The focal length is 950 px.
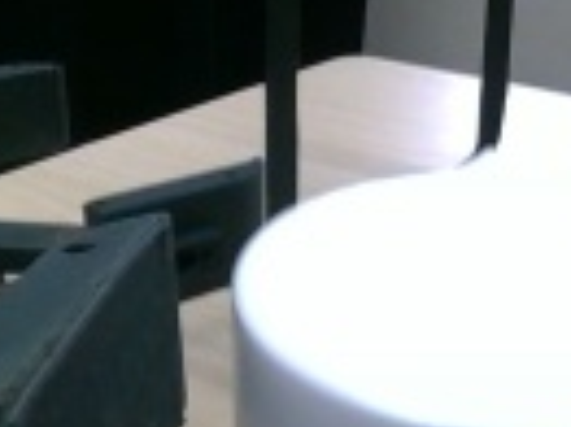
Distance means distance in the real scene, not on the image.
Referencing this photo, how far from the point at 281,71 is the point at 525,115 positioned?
31.2cm

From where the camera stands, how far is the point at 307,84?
0.649 metres

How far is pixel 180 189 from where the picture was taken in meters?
0.181

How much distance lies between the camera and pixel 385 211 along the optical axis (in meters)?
0.108

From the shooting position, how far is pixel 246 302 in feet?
0.306

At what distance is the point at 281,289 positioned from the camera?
0.093m

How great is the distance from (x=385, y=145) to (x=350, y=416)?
463 mm

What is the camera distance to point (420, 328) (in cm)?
8.6

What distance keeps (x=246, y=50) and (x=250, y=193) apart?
1506 millimetres

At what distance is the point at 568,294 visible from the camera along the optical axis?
9.0 cm

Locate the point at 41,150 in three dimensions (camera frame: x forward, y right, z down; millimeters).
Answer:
(276, -66, -18)

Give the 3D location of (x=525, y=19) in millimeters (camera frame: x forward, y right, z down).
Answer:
(1675, 438, -353)

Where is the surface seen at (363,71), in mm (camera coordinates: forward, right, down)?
(685, 59, -103)

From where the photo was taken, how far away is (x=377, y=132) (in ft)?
1.829

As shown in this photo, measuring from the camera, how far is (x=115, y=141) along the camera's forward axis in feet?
1.755
